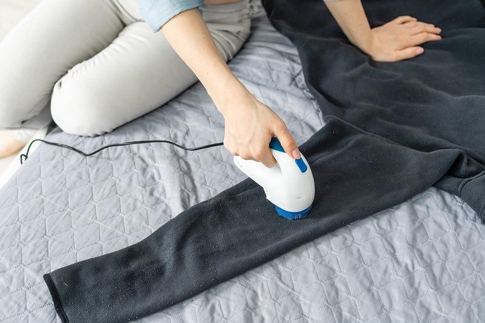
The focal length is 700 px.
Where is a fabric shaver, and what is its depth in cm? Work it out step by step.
Position in the image: (283, 182)
Edges: (234, 156), (311, 208)
Span in the image = √((311 - 234)² + (208 - 156)²) = 93 px
True span ≈ 14.5 cm
Depth = focal length · true span / span in the image = 700 · 14.5 / 93 = 109.1 cm
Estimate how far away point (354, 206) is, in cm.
117.1
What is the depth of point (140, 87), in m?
1.360
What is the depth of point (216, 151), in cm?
132.3
